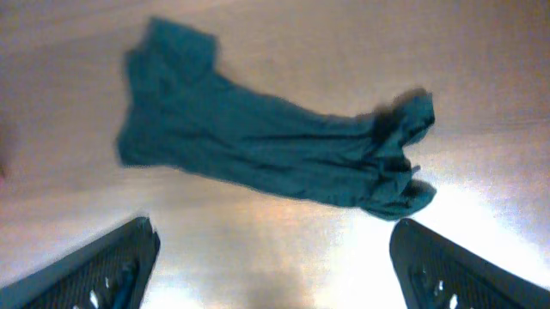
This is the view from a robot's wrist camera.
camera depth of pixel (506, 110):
412 millimeters.
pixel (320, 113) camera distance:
449 millimeters.
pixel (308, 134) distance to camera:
450 millimeters.
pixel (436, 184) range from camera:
427 millimeters.
